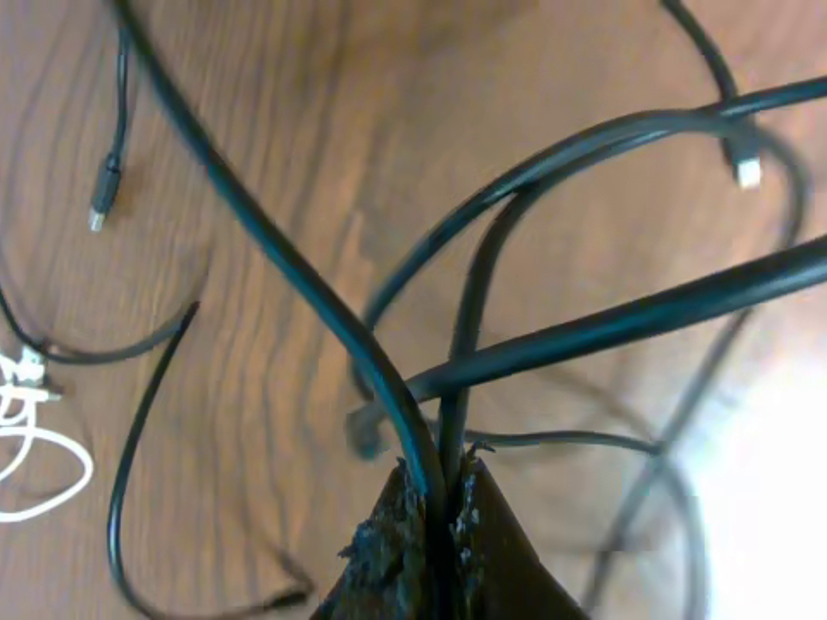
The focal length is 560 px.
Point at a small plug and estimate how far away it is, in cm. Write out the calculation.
Position in the image: (109, 174)
Edges: (96, 230), (115, 154)
Size in the image = √((115 - 96)² + (230 - 154)²) = 78 px
Real size ≈ 4.6 cm
Distance = focal length · real size / size in the image = 560 · 4.6 / 78 = 33.0 cm
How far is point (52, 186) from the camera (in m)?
0.33
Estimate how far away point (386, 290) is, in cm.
27.9
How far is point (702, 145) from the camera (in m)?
0.23
